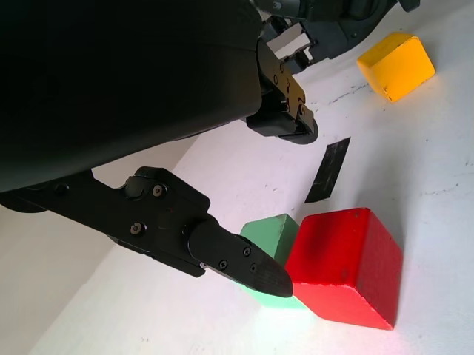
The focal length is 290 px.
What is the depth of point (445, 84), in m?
0.250
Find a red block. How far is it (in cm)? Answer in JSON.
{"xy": [354, 285], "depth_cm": 13.9}
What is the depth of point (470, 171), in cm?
18.6
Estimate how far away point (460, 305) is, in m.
0.145
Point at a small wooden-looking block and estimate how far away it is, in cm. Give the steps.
Location: (397, 66)
Opposite edges: (380, 42), (413, 88)
Apparent size = sqrt((413 - 380)^2 + (88 - 42)^2) = 57 px
Actual size: about 5.4 cm
Distance = focal length * actual size / apparent size = 290 * 5.4 / 57 = 27.5 cm
